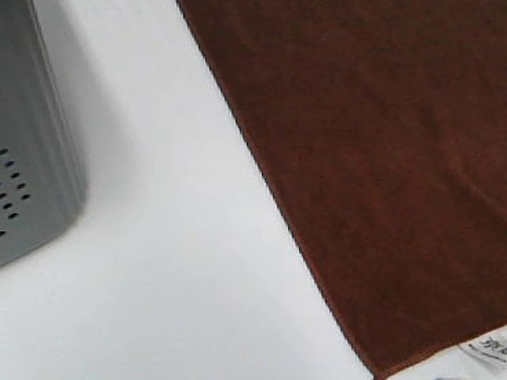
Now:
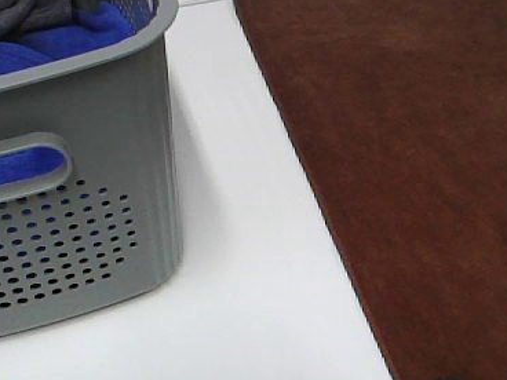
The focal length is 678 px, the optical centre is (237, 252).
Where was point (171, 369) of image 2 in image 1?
[92, 323]
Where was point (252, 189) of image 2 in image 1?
[155, 99]
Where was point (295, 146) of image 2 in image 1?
[198, 41]
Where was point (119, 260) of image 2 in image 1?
[12, 216]
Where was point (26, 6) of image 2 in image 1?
out of view
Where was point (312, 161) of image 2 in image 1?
[218, 58]
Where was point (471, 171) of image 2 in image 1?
[391, 53]
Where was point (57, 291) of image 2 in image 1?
out of view
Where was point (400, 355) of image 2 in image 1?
[332, 276]
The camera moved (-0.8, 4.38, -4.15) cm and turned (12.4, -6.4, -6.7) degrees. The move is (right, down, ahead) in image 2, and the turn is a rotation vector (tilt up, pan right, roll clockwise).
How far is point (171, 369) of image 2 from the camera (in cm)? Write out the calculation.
Same point in image 1: (92, 323)
Lens distortion: small
With the camera's turn undone = (92, 323) rotated by (-12.4, 6.4, 6.7) degrees = (149, 460)
Shift in y = 460 - 369 = 91 px
Pixels from centre = 460 - 252 = 208 px
Depth = (focal length * move down - pixels from centre * move ahead) / shift = (678 * 4.38 - 208 * (-4.15)) / 91 = (2969.64 - (-863.2)) / 91 = 3832.84 / 91 = 42.1 cm
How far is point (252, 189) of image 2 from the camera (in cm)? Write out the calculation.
Same point in image 1: (155, 99)
Lens distortion: small
With the camera's turn undone = (155, 99) rotated by (-12.4, 6.4, 6.7) degrees = (242, 245)
Shift in y = 245 - 189 = 56 px
Pixels from centre = 245 - 252 = -7 px
Depth = (focal length * move down - pixels from centre * move ahead) / shift = (678 * 4.38 - (-7) * (-4.15)) / 56 = (2969.64 - 29.05) / 56 = 2940.59 / 56 = 52.5 cm
